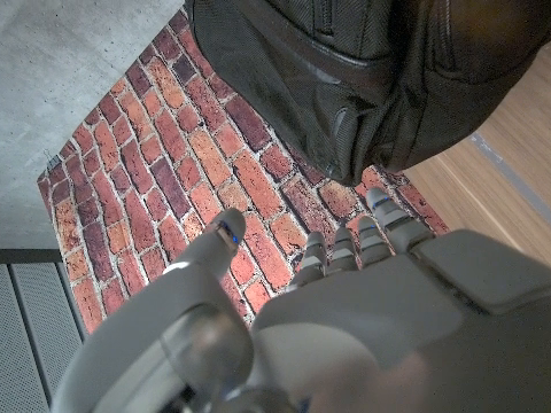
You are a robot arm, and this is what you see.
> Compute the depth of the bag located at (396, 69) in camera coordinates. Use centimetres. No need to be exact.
17 centimetres
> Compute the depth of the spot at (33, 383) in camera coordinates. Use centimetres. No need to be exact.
115 centimetres
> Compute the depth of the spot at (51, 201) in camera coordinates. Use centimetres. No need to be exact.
92 centimetres
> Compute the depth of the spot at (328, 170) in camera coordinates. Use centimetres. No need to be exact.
27 centimetres
